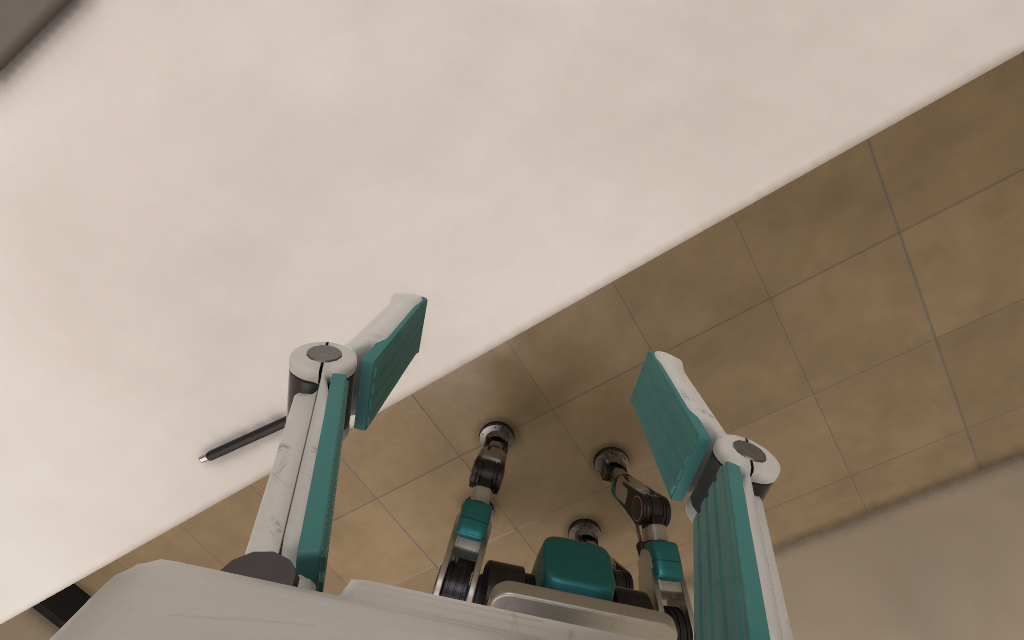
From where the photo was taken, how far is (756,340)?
3.693 ft

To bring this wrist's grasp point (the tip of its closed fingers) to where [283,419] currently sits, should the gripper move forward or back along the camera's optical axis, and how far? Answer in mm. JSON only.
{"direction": "forward", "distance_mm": 189}

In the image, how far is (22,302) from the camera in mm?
341

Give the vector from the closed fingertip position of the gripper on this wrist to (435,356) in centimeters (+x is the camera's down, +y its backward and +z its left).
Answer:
(1.0, -17.2, 6.5)

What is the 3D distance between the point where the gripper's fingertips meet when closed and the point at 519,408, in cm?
107.1

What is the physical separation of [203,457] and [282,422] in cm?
8.3

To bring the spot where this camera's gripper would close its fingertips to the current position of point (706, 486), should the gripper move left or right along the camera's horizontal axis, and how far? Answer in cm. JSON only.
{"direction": "right", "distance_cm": 4.7}

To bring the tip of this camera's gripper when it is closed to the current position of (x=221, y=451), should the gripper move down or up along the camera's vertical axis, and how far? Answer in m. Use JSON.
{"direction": "down", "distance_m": 0.090}

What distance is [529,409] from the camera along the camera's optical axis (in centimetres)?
121.9

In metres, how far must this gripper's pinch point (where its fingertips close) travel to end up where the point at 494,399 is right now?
1.061

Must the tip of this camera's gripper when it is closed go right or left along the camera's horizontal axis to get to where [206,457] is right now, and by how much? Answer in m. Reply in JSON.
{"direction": "left", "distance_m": 0.260}

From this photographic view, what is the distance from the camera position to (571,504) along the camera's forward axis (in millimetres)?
1325

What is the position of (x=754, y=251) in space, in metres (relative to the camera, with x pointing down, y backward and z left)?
(-0.158, -1.050, -0.560)

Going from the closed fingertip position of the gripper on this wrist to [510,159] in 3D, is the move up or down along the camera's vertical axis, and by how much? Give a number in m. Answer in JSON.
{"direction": "up", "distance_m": 0.121}

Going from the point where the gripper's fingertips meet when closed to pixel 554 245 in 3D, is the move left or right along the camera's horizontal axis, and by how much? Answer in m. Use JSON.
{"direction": "right", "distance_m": 0.022}

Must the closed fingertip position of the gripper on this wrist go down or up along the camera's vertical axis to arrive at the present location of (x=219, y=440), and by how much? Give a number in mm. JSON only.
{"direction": "down", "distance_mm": 83}

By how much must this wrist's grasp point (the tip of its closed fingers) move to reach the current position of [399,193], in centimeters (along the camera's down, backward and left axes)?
(-10.2, -13.1, 8.2)

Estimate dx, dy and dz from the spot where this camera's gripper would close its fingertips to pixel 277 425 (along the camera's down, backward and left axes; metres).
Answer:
(0.066, -0.190, 0.194)
